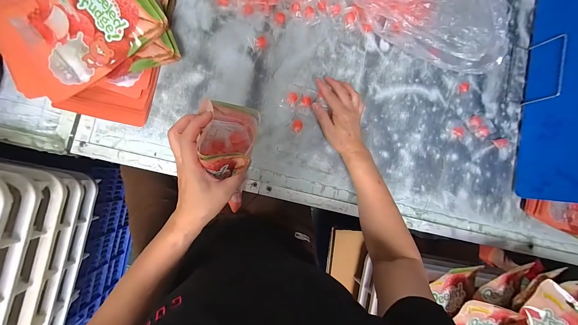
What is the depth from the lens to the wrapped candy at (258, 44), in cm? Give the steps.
Edges: (249, 42), (267, 42)
True span across the view ~ 3.9 cm
Span in the image = 267 - 249 = 18 px
Focal length ~ 250 px
Distance = focal length * true span / span in the image = 250 * 3.9 / 18 = 54.2 cm
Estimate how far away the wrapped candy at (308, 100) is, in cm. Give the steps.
Edges: (310, 89), (301, 113)
True span across the view ~ 5.5 cm
Span in the image = sqrt((310 - 301)**2 + (113 - 89)**2) = 26 px
Distance = focal length * true span / span in the image = 250 * 5.5 / 26 = 52.9 cm
